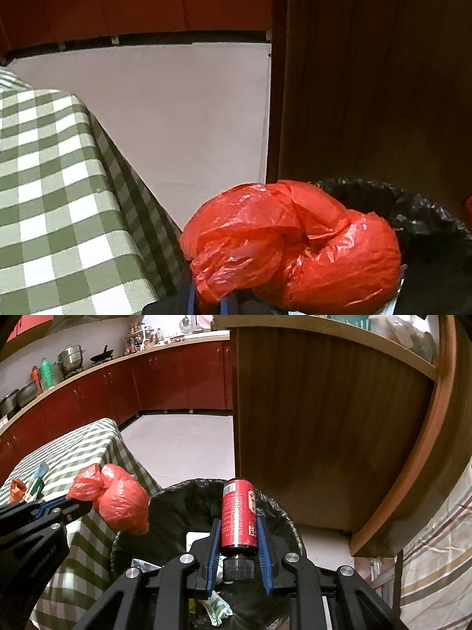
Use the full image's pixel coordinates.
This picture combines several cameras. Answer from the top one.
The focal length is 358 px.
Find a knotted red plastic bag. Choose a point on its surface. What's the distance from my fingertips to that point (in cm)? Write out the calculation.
Where the fingertips would meet: at (210, 280), depth ≈ 13.1 cm
Knotted red plastic bag: at (292, 254), depth ≈ 11.4 cm
Ahead = object depth − fingertip depth = 11.4 − 13.1 = -1.7 cm
Right of the fingertips ≈ 2.7 cm
Down from the fingertips ≈ -1.3 cm
Straight-line distance = √(ahead² + right² + down²) = √((-1.7)² + 2.7² + (-1.3)²) = 3.4 cm
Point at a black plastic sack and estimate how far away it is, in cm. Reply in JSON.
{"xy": [439, 275], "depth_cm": 24.1}
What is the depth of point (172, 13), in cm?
150.3
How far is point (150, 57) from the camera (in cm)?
156.5
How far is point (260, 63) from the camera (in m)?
1.468
